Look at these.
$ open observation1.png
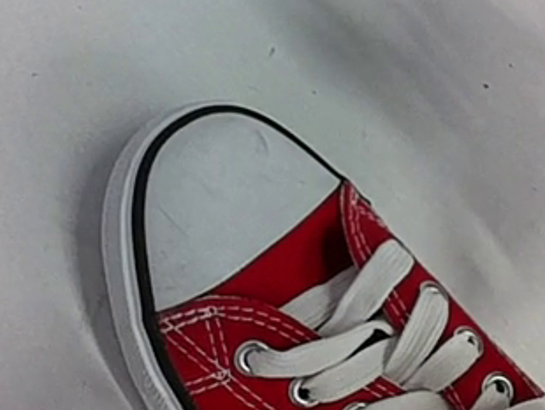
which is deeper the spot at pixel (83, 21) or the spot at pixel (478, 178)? spot at pixel (478, 178)
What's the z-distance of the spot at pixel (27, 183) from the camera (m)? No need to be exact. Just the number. 0.19
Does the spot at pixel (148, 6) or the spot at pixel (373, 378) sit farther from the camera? spot at pixel (148, 6)
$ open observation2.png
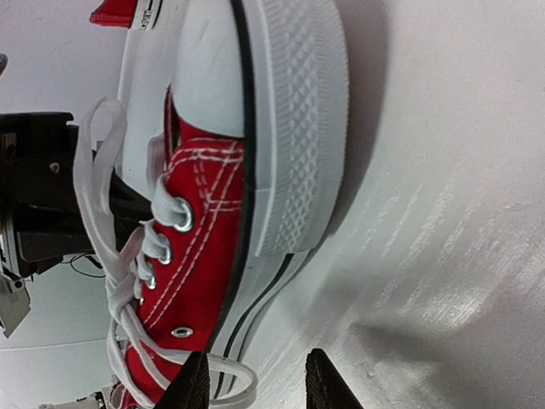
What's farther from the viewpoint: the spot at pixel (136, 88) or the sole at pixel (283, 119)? spot at pixel (136, 88)
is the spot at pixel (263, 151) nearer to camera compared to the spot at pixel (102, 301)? Yes.
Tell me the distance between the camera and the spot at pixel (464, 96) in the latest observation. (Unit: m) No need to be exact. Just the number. 0.06
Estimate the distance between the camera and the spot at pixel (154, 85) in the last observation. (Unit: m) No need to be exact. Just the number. 0.30
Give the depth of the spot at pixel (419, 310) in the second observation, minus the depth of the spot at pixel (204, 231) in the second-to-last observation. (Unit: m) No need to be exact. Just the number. -0.08
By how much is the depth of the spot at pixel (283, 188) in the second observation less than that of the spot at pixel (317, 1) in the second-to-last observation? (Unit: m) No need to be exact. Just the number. 0.18
